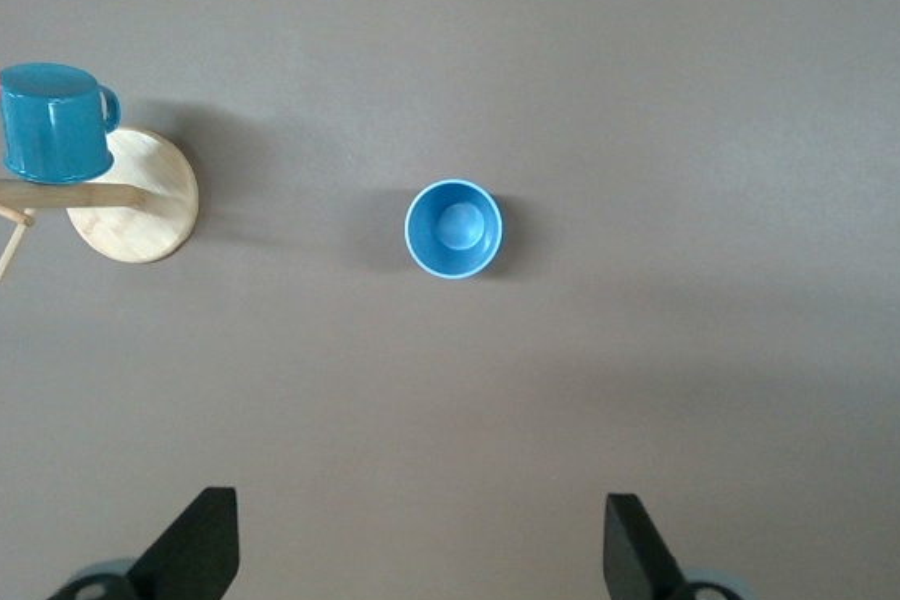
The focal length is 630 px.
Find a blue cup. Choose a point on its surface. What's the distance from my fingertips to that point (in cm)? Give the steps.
Where the fingertips would meet: pixel (422, 528), depth ~ 16.4 cm
Blue cup: pixel (57, 123), depth ~ 45.2 cm
Forward = object depth - fingertip depth = 45.2 - 16.4 = 28.8 cm
Right of the fingertips ~ -28.5 cm
Down from the fingertips ~ -18.6 cm
Straight-line distance = sqrt(forward**2 + right**2 + down**2) = sqrt(28.8**2 + (-28.5)**2 + (-18.6)**2) = 44.6 cm
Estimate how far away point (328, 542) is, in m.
0.66
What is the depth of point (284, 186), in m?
0.60
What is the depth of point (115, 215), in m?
0.60
